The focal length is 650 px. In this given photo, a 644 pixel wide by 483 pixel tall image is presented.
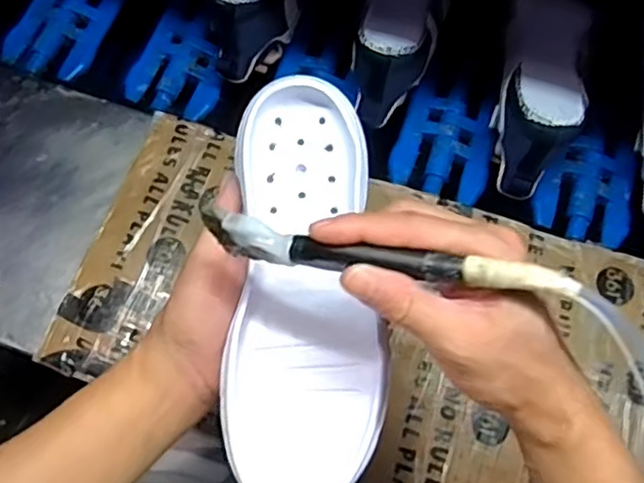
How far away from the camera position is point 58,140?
23.54 inches

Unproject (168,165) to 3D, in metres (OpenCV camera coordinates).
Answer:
(-0.140, -0.069, 0.588)

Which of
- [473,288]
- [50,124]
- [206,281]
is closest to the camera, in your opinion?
[473,288]

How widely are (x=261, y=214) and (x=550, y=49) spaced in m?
0.354

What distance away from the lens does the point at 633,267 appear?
0.566 metres

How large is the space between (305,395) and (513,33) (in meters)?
0.406

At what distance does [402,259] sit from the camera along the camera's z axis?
0.998ft

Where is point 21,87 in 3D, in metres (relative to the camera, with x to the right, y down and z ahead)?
(-0.291, -0.149, 0.617)

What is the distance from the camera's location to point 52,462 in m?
0.372

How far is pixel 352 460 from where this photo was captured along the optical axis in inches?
14.24

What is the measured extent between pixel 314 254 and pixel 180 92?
39.5 cm

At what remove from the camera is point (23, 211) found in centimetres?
57.6

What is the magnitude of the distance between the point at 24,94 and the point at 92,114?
7.3 centimetres

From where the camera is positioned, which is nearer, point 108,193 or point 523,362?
point 523,362

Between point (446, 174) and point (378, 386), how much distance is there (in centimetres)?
30.3

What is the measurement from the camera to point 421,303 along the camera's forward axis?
30.2 cm

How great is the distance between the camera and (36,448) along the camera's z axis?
375 mm

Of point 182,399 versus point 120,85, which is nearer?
point 182,399

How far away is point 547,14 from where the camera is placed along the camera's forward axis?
0.621m

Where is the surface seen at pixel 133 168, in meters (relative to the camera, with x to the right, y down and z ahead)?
(-0.170, -0.066, 0.583)

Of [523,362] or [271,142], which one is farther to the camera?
[271,142]

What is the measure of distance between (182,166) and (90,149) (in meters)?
0.089

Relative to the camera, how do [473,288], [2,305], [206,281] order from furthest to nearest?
[2,305]
[206,281]
[473,288]
